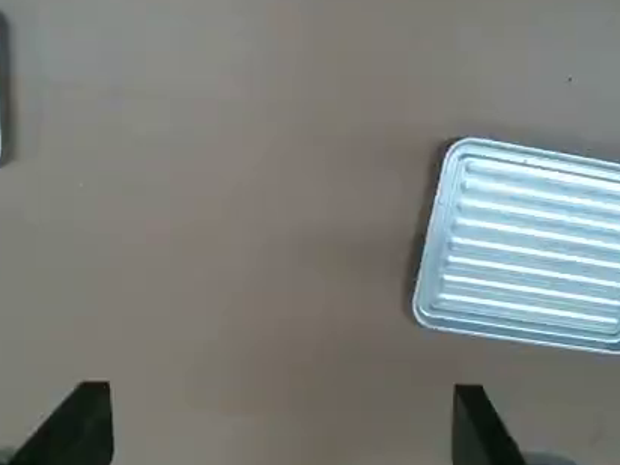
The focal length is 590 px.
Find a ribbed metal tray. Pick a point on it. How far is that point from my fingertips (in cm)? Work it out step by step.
Where the fingertips would meet: pixel (286, 393), depth ≈ 15.6 cm
Ribbed metal tray: pixel (550, 244), depth ≈ 60.0 cm
Ahead = object depth − fingertip depth = 60.0 − 15.6 = 44.4 cm
Right of the fingertips ≈ 24.8 cm
Down from the fingertips ≈ -0.9 cm
Distance = √(ahead² + right² + down²) = √(44.4² + 24.8² + (-0.9)²) = 50.9 cm
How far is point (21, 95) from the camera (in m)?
0.54
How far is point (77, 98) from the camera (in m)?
0.54
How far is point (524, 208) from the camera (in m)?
0.59
